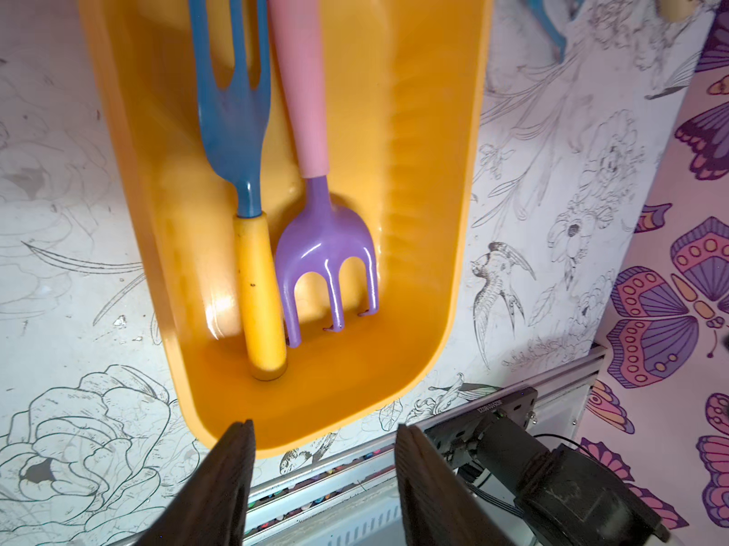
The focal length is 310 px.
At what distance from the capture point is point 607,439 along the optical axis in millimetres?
585

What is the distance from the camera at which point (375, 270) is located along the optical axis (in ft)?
0.70

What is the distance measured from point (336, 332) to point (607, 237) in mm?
416

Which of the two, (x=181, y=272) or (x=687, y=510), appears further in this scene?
(x=687, y=510)

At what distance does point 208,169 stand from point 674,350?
0.64 meters

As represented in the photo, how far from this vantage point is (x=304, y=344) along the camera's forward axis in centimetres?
21.1

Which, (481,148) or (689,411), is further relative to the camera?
(689,411)

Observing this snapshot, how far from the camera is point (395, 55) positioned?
0.611ft

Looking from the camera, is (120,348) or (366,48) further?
(366,48)

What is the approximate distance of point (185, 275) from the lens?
16.1cm

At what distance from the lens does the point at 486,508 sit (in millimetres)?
389

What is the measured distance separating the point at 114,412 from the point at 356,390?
148 millimetres

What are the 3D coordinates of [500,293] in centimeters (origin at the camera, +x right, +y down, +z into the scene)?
(14.3, 2.1, 35.2)

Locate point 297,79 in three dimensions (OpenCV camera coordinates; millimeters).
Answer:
(-34, -90, 148)

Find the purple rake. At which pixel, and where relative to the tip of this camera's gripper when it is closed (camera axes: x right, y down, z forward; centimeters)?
(325,250), offset (-1.3, -6.2, 8.9)

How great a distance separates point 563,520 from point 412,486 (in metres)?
0.32

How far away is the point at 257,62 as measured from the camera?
15.0 centimetres

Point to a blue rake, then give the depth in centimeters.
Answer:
(230, 118), 12.7 centimeters

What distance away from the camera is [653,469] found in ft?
1.77
